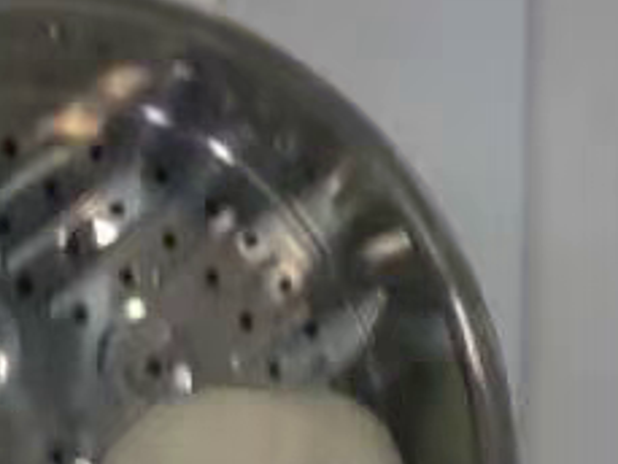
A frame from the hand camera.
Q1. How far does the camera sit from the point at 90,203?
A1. 34.6 cm

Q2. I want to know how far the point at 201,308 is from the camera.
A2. 35.2 cm

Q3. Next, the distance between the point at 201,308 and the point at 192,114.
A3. 7.6 cm

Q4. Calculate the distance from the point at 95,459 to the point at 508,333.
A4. 35.2 cm

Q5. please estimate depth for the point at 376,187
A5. 33.8 cm

